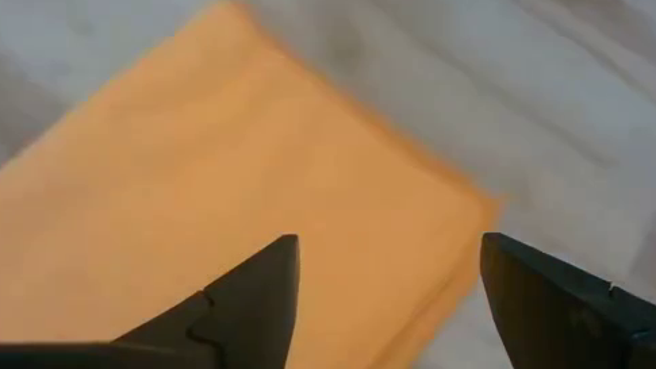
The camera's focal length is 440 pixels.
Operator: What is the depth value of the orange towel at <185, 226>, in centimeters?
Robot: 20.1 cm.
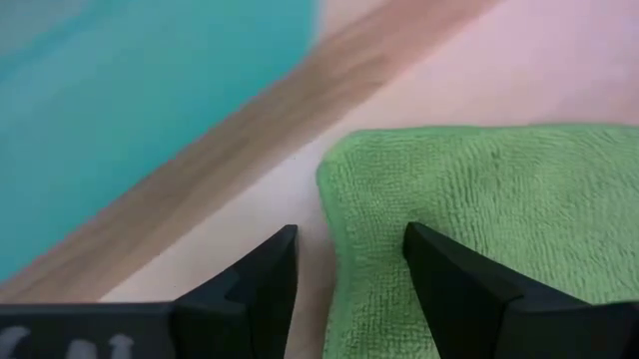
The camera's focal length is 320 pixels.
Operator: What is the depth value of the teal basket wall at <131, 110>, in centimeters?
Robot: 11.2 cm.
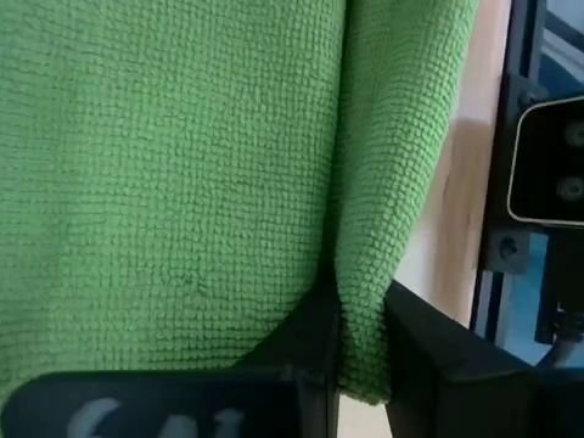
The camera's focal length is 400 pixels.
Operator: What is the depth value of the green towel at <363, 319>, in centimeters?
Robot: 8.6 cm.
